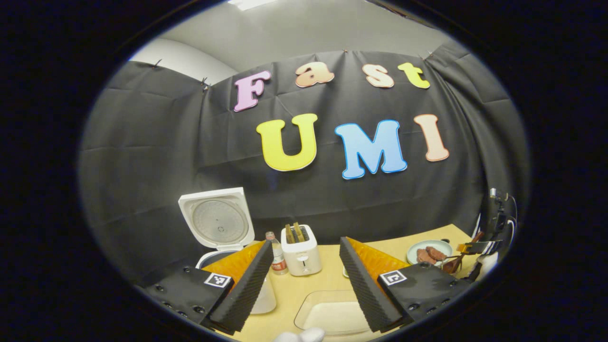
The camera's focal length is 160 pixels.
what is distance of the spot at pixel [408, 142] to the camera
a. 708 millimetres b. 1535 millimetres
a.
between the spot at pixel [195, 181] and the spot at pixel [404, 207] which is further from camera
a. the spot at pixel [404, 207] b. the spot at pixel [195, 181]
b.
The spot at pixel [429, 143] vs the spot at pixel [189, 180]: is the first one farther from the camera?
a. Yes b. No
b.
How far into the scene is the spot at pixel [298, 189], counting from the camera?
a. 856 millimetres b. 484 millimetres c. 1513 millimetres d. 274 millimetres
a.
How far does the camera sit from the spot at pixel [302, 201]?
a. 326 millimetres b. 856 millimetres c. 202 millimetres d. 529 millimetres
b.
